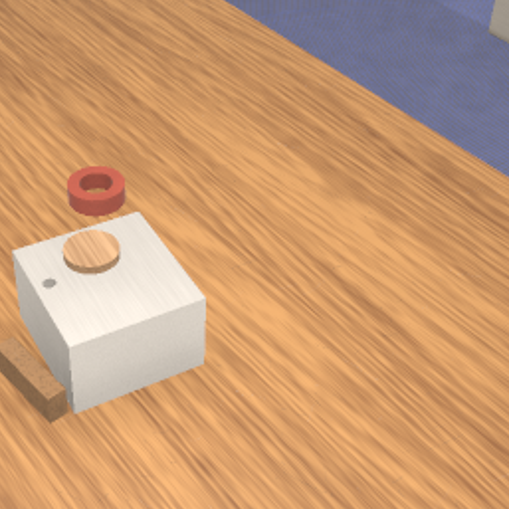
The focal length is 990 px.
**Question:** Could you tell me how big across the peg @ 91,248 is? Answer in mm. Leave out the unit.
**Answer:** 44

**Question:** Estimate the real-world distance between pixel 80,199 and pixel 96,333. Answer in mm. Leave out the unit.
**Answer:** 235

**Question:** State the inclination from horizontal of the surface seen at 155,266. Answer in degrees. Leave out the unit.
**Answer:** 0

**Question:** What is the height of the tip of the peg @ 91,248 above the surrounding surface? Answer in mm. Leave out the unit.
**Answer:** 8

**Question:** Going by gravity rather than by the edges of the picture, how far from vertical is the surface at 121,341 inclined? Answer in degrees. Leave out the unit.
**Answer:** 0

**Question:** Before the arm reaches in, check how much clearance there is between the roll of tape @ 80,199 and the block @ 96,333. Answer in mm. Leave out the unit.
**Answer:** 91

